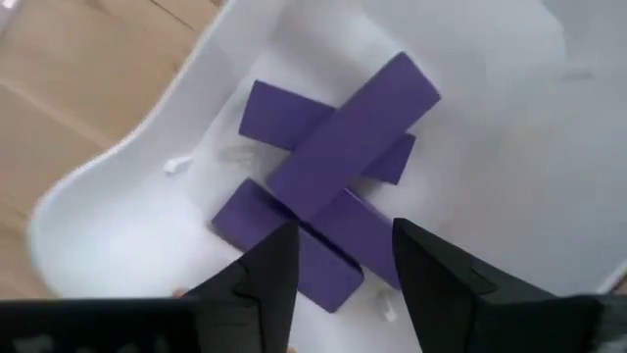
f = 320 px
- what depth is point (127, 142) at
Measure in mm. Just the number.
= 91
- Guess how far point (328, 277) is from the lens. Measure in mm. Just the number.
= 151
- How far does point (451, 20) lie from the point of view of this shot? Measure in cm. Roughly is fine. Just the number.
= 14
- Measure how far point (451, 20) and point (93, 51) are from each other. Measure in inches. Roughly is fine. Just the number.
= 6
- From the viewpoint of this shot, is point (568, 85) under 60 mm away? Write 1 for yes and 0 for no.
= 0
